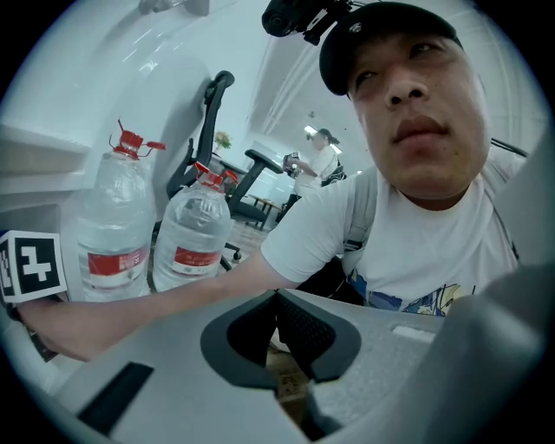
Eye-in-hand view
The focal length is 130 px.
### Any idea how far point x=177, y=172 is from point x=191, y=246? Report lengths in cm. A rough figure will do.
Somewhere around 45cm.

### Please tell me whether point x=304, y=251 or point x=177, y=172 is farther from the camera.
Point x=177, y=172 is the more distant one.

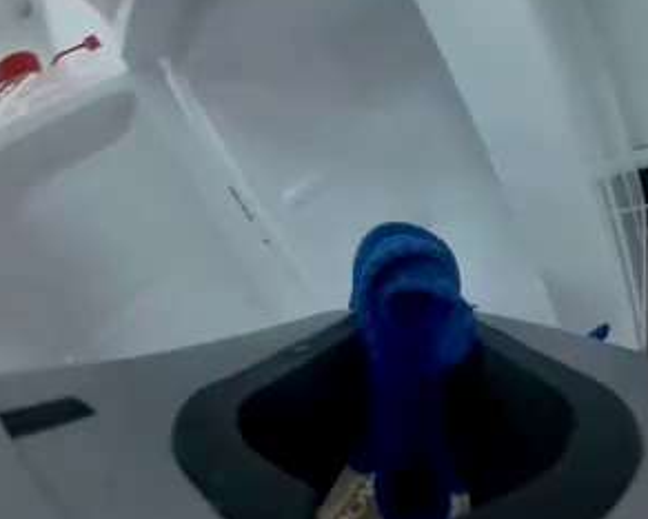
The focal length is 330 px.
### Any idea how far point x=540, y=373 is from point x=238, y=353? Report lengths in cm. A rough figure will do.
Somewhere around 7cm.

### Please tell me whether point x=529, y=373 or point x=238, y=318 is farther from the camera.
Point x=238, y=318 is the more distant one.

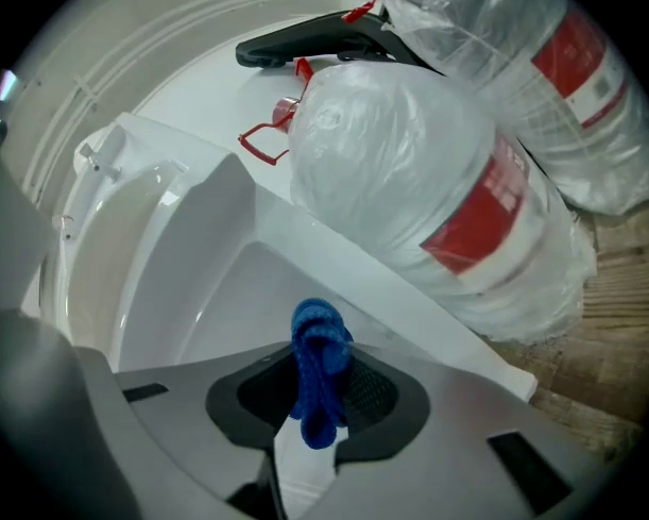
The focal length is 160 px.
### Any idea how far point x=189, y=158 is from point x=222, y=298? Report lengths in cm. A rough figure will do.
Somewhere around 10cm.

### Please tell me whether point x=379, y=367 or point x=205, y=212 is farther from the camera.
Point x=205, y=212 is the more distant one.

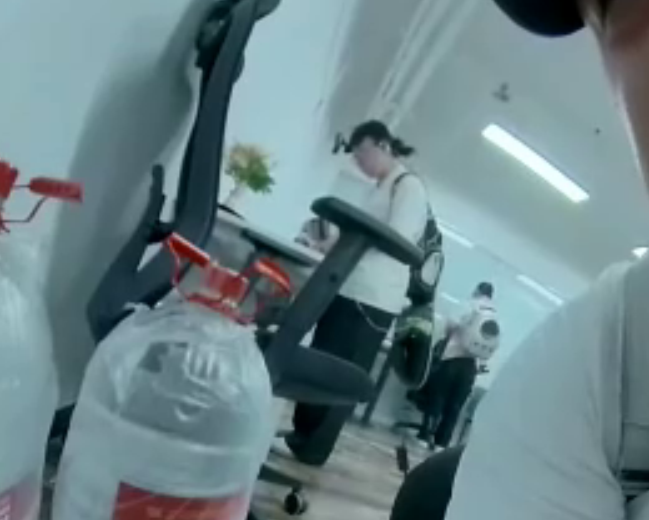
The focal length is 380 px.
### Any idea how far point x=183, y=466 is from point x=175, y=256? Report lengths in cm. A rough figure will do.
Somewhere around 31cm.

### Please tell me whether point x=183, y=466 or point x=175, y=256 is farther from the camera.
Point x=175, y=256 is the more distant one.

